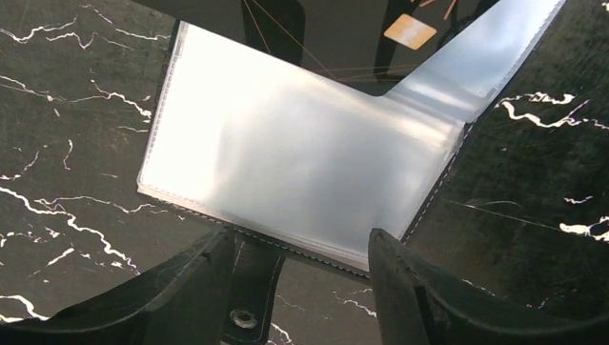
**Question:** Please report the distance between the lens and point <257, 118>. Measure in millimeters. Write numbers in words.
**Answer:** one hundred forty-four millimetres

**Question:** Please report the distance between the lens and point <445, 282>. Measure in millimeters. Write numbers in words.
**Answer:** ninety millimetres

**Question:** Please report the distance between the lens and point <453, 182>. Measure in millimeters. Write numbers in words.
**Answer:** one hundred forty-nine millimetres

